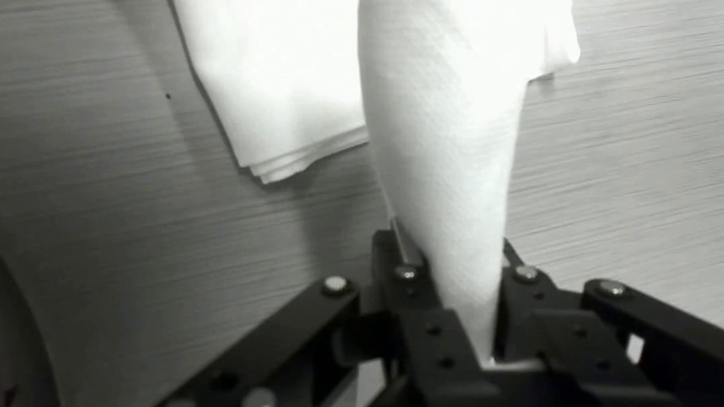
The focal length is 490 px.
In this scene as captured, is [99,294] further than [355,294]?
Yes

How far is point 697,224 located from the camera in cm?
31.3

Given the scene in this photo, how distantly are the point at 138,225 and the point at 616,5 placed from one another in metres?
0.28

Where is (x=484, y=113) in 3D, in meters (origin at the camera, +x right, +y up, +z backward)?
(0.030, 0.022, -0.120)

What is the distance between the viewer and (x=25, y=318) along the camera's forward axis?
21.0cm

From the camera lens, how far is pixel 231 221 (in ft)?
0.77

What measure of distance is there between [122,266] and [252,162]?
7.8 cm

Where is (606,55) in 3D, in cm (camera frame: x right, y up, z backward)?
(13.9, 8.5, -28.4)

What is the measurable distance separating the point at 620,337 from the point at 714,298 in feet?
0.86

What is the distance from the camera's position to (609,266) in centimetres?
29.9

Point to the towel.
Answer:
(444, 109)

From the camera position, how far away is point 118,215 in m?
0.22

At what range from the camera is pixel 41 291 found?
215 millimetres

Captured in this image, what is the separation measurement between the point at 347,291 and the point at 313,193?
0.428 ft

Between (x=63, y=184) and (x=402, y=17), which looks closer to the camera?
(x=402, y=17)

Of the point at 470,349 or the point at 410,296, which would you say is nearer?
the point at 470,349

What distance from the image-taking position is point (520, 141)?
0.900 ft

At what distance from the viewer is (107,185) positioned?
219 millimetres
